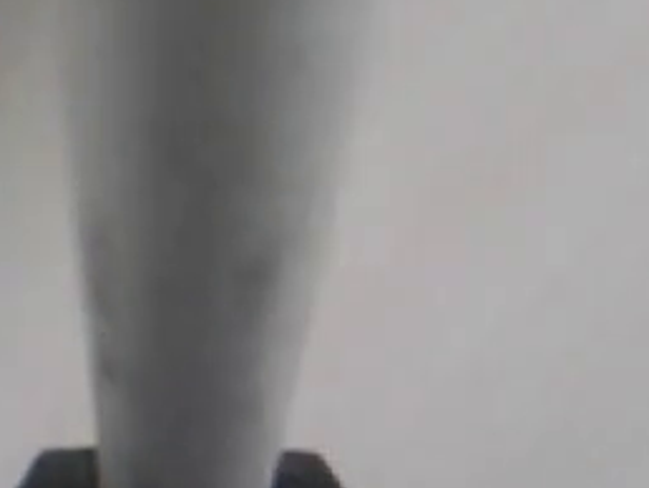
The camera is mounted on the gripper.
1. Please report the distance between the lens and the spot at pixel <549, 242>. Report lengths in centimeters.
17.0 cm
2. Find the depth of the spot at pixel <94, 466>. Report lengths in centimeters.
11.0 cm
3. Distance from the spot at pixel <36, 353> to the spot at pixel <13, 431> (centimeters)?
1.2 cm
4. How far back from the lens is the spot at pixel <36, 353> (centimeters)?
15.9 cm
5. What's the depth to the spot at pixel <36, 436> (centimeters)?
16.4 cm
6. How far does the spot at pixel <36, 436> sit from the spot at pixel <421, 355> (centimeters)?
5.3 cm
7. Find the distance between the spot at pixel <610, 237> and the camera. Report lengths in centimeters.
17.2 cm
